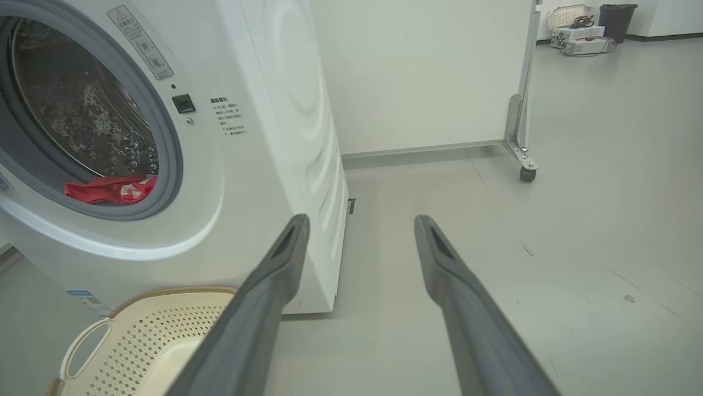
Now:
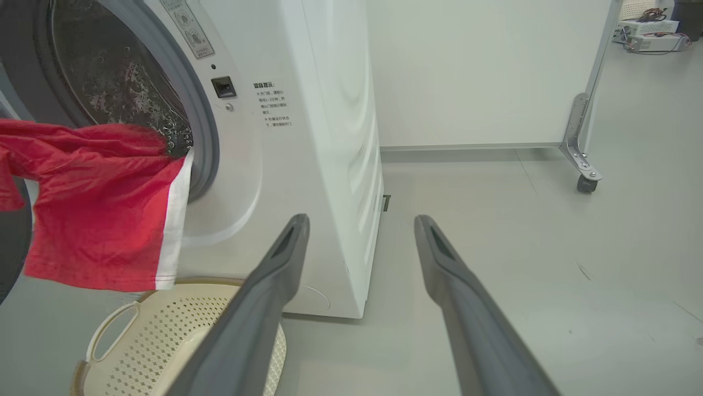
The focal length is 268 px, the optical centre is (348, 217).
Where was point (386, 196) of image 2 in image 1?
[352, 199]
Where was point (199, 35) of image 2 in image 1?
[158, 60]
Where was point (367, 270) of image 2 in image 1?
[335, 267]
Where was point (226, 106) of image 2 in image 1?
[187, 121]
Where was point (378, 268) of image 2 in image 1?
[347, 266]
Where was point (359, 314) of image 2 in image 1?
[329, 308]
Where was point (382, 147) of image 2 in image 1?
[344, 154]
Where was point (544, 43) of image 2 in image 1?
[477, 53]
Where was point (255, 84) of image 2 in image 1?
[211, 100]
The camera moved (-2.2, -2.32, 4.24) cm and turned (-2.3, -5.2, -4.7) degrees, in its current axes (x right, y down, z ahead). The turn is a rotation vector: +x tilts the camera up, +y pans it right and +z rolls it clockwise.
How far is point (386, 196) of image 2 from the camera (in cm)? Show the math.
In image 1: (352, 199)
Lens distortion: small
Without the rotation = (352, 199) rotated by (2.3, 5.2, 4.7) degrees = (378, 189)
Parallax in x = 378 − 386 = -8 px, too small to triangulate
Depth by eye ≈ 86.3 cm
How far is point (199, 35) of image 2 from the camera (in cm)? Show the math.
In image 1: (158, 60)
Lens distortion: small
Without the rotation = (158, 60) rotated by (2.3, 5.2, 4.7) degrees = (201, 41)
Parallax in y = 41 − 35 = 6 px, too small to triangulate
Depth by eye ≈ 25.6 cm
